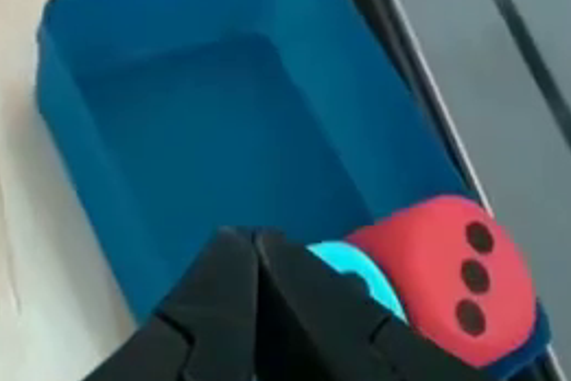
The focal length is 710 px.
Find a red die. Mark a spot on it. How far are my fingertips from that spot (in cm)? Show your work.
Where the fingertips would meet: at (251, 253), depth ≈ 10.9 cm
Red die: at (447, 257), depth ≈ 33.4 cm
Ahead = object depth - fingertip depth = 33.4 - 10.9 = 22.5 cm
Right of the fingertips ≈ 11.4 cm
Down from the fingertips ≈ 4.0 cm
Distance = √(ahead² + right² + down²) = √(22.5² + 11.4² + 4.0²) = 25.5 cm
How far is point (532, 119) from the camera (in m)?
1.890
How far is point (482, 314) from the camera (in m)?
0.325
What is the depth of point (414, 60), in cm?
48.7
